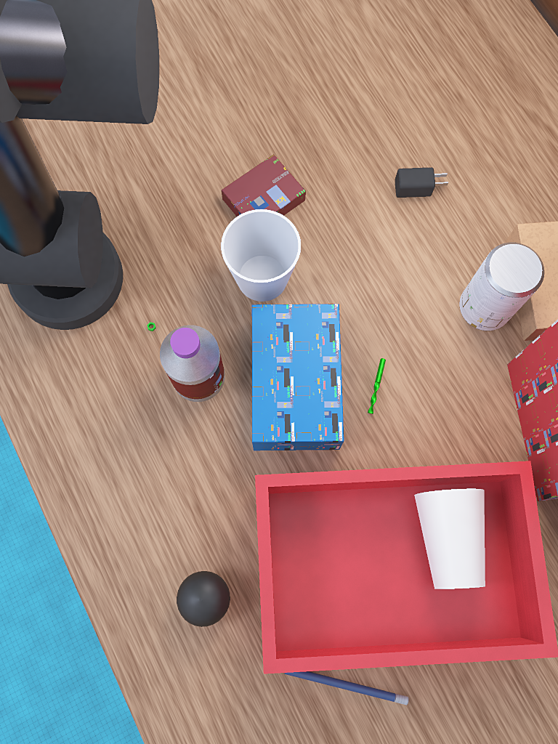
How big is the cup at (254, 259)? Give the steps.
Actual span ≈ 10.0 cm
Endpoints: (241, 289), (276, 212)
Span in the image = √((276 - 241)² + (289 - 212)²) = 85 px
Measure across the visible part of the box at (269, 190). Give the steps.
Actual span ≈ 8.9 cm
Endpoints: (235, 214), (291, 175)
Span in the image = √((291 - 235)² + (214 - 175)²) = 68 px
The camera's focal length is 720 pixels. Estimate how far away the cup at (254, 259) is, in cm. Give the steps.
Distance from the camera = focal length · actual span / span in the image = 720 · 10.0 / 85 = 84.7 cm
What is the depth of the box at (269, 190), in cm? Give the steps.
Distance from the camera = focal length · actual span / span in the image = 720 · 8.9 / 68 = 94.2 cm
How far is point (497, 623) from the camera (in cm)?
80.9
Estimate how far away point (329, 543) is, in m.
0.831
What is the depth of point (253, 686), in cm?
79.3
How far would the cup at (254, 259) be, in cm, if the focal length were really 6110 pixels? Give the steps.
Distance from the camera = focal length · actual span / span in the image = 6110 · 10.0 / 85 = 718.8 cm
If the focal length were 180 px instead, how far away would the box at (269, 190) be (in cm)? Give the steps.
Distance from the camera = focal length · actual span / span in the image = 180 · 8.9 / 68 = 23.6 cm
